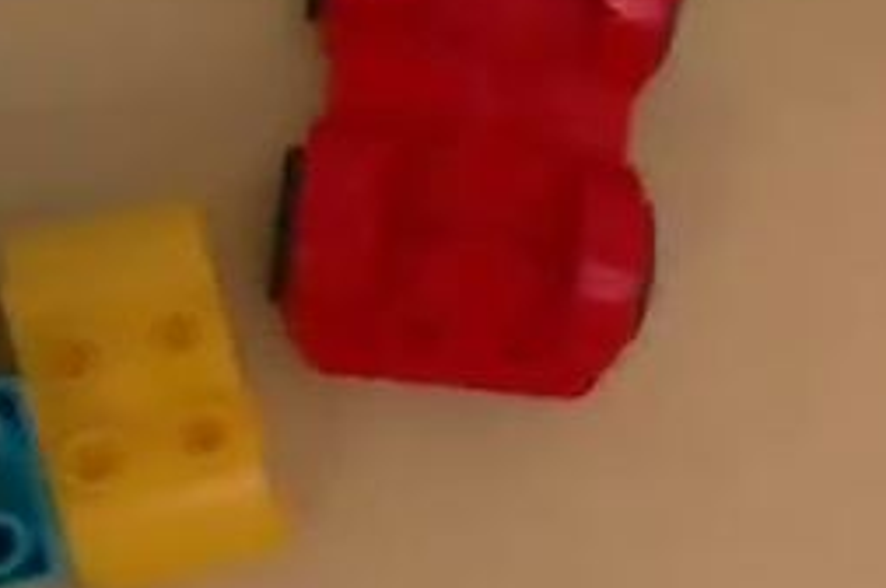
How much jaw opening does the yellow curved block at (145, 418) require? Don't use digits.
thirty-one millimetres

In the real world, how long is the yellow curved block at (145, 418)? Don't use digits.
sixty-one millimetres

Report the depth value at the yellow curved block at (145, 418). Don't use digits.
two hundred thirteen millimetres

